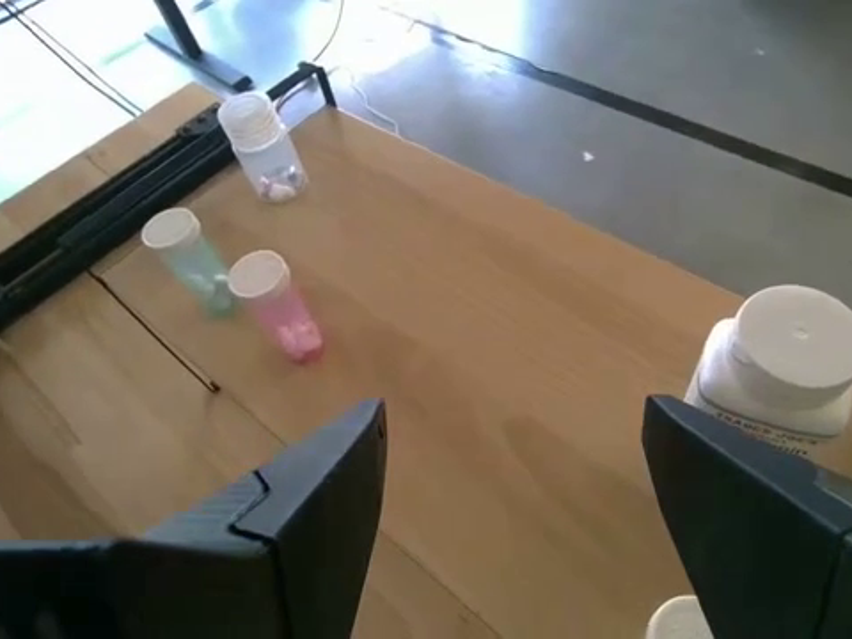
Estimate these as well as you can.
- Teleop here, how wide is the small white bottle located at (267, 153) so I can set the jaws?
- 3.3 cm
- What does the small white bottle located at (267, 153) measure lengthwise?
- Somewhere around 6.6 cm.
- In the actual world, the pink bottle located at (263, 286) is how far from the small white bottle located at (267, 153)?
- Straight line: 12.5 cm.
